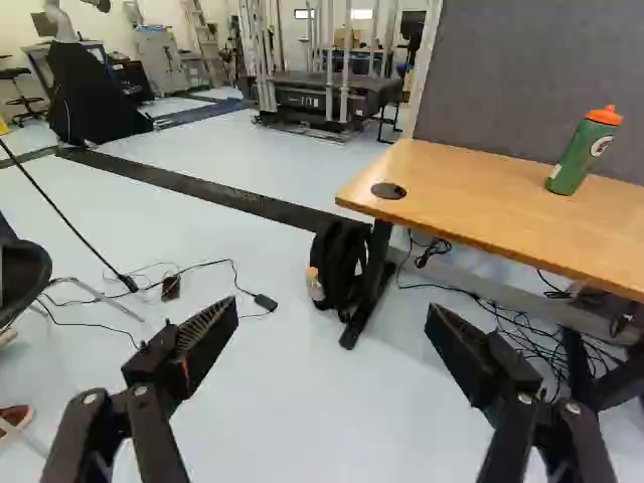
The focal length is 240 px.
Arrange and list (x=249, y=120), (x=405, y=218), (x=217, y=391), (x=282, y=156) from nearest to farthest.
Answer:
1. (x=405, y=218)
2. (x=217, y=391)
3. (x=282, y=156)
4. (x=249, y=120)

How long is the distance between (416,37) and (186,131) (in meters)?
4.288

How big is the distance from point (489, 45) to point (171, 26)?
6.407 meters

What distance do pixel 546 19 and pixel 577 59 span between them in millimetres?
145

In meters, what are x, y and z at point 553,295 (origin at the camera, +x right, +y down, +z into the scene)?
(1.057, 0.208, 1.111)

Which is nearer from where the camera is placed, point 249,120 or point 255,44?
point 255,44

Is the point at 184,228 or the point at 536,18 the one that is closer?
the point at 536,18

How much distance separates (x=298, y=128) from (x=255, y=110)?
5.442 feet

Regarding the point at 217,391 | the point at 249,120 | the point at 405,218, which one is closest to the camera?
the point at 405,218

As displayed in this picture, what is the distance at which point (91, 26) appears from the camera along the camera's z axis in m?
3.433

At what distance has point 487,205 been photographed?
580mm

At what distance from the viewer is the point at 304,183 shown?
2.171 meters

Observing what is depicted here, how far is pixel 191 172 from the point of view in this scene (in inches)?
90.40

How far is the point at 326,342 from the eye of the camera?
103.2 centimetres

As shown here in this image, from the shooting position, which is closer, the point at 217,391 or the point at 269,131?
the point at 217,391

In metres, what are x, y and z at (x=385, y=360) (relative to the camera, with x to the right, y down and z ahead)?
(0.226, 0.449, 0.979)

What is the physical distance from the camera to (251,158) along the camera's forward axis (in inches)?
102.47

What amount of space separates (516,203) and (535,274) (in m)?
0.894

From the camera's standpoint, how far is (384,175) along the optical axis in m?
0.698

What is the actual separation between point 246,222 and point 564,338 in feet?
6.154

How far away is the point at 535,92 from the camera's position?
2.423 ft

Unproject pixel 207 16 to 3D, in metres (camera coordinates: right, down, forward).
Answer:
(-2.642, -5.051, 4.986)

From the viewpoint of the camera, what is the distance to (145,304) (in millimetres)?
1153
